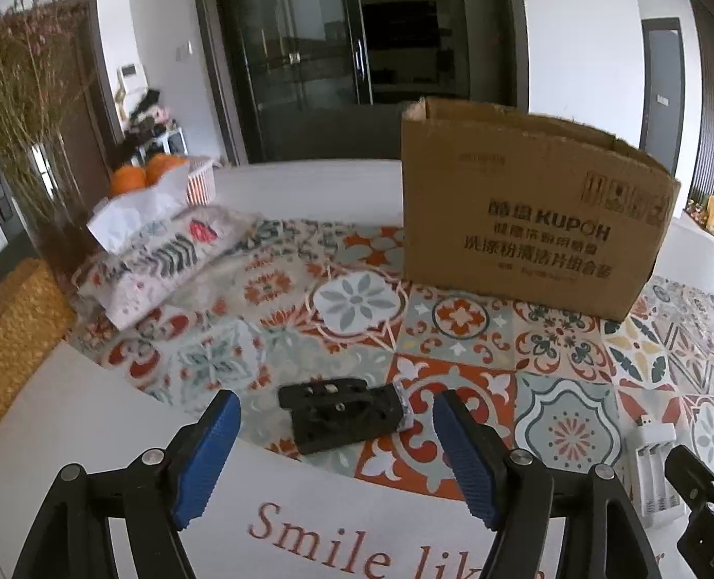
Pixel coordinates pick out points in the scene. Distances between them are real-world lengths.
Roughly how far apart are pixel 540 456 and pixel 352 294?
0.674 feet

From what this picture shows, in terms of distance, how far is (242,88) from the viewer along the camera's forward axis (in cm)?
142.4

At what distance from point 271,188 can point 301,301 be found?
1.129 feet

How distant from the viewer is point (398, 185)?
1.641 feet

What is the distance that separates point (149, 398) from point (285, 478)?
0.137 metres

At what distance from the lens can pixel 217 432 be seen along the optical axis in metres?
0.084

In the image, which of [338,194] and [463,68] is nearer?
[338,194]

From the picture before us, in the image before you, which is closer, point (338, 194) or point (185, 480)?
point (185, 480)

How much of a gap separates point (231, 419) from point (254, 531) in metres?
0.096

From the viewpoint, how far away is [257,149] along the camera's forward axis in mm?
1673

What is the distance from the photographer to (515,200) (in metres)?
0.205

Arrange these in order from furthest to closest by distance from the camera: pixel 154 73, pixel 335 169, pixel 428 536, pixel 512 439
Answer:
pixel 154 73 → pixel 335 169 → pixel 512 439 → pixel 428 536

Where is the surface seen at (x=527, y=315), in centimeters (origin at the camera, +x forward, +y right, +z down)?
(24.9, 15.0, 2.1)

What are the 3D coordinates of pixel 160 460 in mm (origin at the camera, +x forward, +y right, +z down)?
(62, -51, 44)

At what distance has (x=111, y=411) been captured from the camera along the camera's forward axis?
0.194 meters

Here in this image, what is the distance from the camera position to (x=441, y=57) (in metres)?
1.290

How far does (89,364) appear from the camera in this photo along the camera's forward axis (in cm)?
23.6

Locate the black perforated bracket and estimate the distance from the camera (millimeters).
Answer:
(343, 419), 161 millimeters
